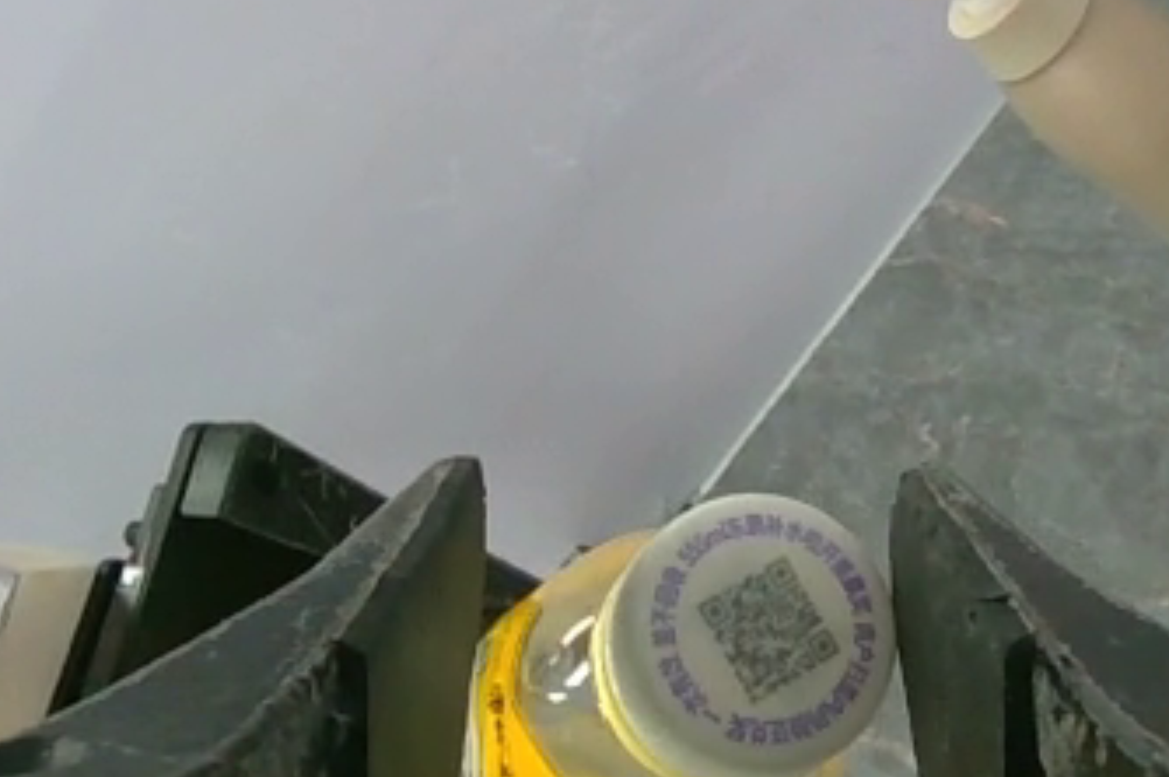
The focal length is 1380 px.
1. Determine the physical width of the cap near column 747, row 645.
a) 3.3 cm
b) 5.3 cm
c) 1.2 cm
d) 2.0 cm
a
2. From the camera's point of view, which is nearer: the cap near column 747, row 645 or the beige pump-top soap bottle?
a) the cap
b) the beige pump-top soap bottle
a
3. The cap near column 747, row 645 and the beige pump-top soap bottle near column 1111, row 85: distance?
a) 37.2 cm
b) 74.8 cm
a
